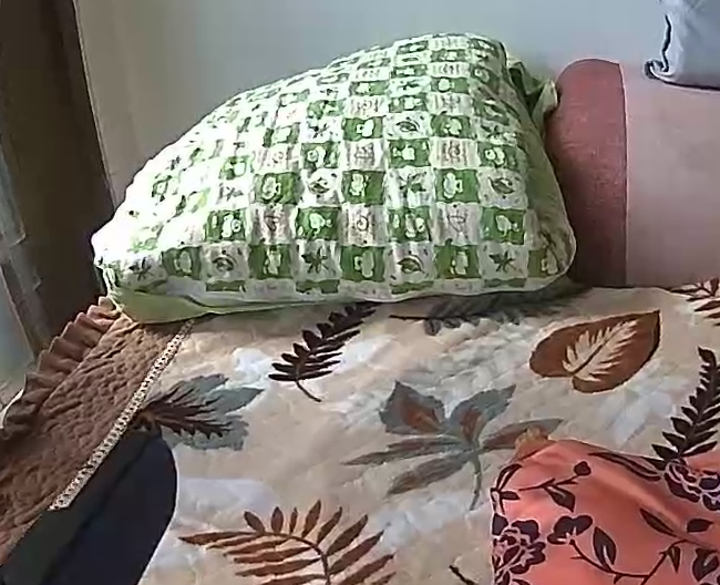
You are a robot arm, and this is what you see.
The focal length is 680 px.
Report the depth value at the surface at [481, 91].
76.4 cm

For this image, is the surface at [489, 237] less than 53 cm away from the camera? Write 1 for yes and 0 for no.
0

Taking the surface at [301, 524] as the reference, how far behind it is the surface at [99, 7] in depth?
65.9 cm

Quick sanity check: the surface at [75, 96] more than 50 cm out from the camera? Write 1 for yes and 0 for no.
1

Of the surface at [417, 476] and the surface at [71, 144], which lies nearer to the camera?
The surface at [417, 476]

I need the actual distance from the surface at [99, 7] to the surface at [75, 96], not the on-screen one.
18.0 cm

